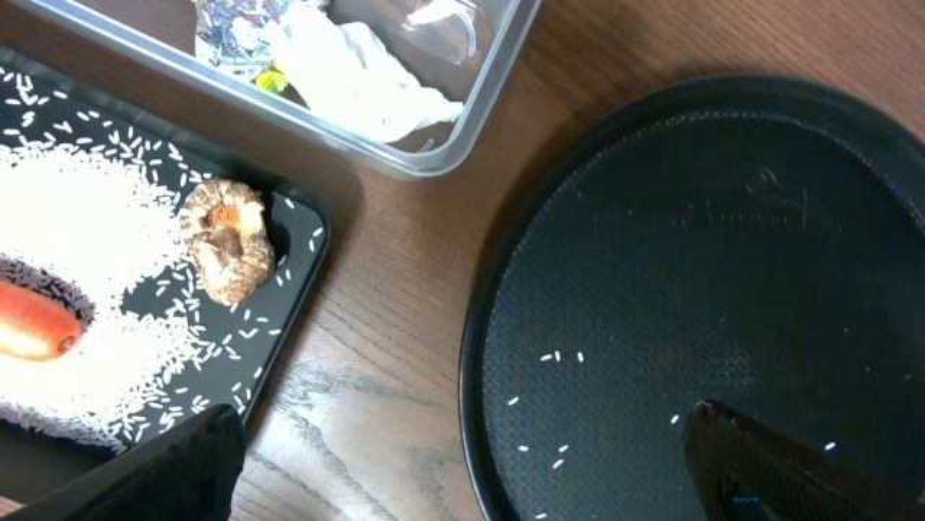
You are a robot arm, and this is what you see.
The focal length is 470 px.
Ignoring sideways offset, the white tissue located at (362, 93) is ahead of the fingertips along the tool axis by 187 mm.
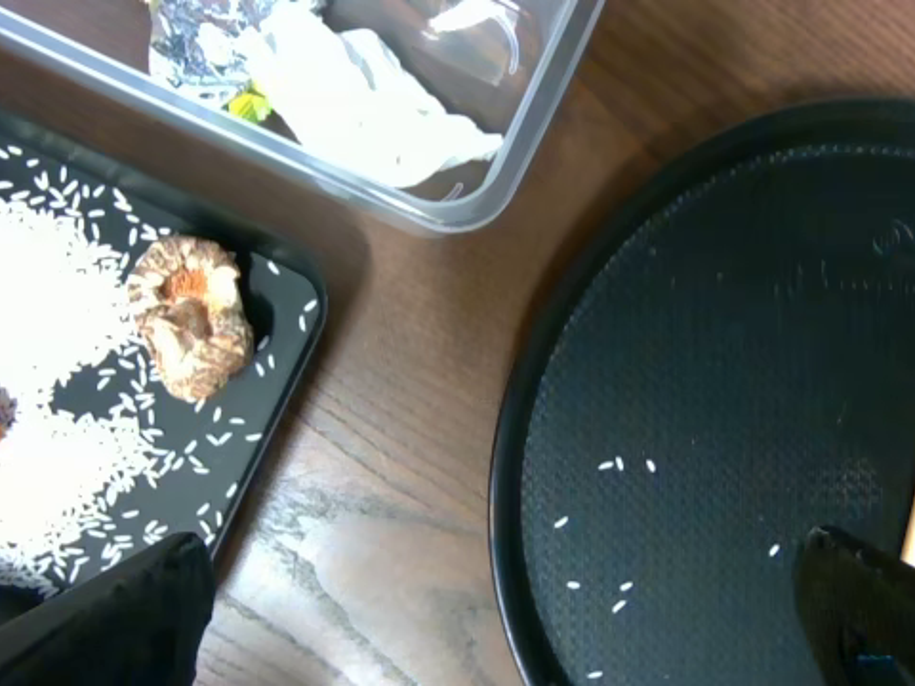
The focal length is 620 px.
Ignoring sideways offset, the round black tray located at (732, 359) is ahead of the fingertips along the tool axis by 183 mm.
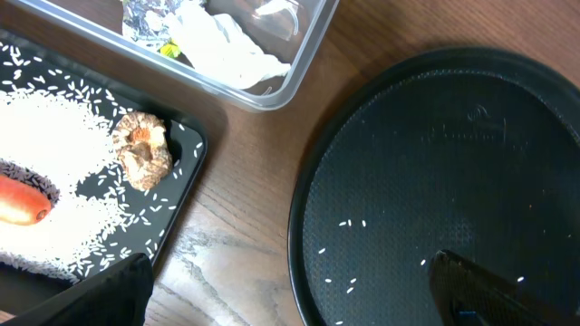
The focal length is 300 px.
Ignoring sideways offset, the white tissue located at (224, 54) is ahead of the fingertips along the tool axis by 187 mm.
